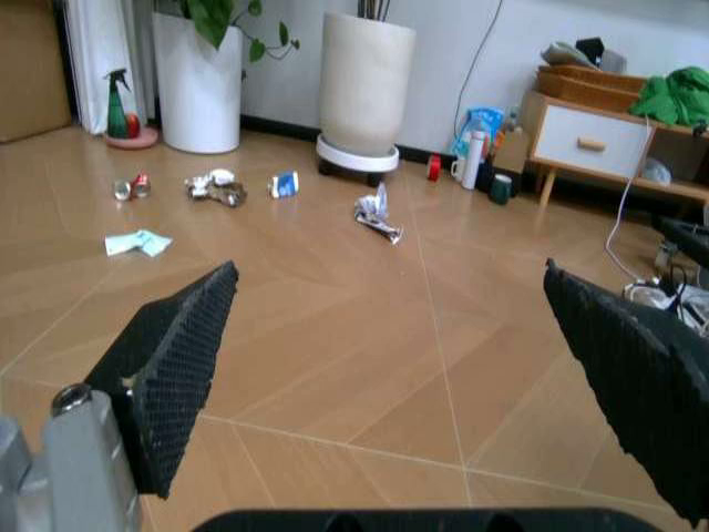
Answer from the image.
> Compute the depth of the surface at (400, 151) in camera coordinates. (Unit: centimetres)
207
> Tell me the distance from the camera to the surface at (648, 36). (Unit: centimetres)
178
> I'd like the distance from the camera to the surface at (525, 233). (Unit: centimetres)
148
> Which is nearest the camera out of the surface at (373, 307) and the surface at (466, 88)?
surface at (373, 307)
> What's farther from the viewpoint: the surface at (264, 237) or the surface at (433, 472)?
surface at (264, 237)
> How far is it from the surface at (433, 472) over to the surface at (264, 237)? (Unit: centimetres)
74
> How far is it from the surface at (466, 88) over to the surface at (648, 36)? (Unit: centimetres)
89
